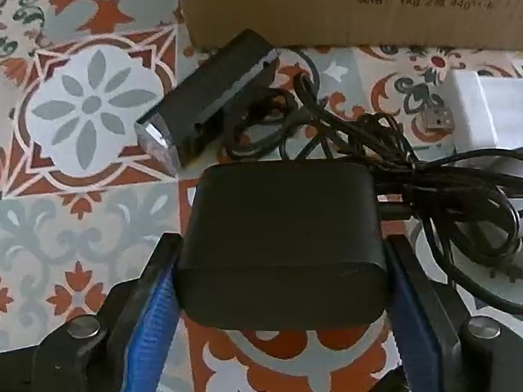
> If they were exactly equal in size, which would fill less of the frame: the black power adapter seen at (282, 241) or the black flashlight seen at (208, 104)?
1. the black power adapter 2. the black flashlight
2
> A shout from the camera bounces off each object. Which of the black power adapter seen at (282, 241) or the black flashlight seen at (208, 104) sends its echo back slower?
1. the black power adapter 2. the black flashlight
2
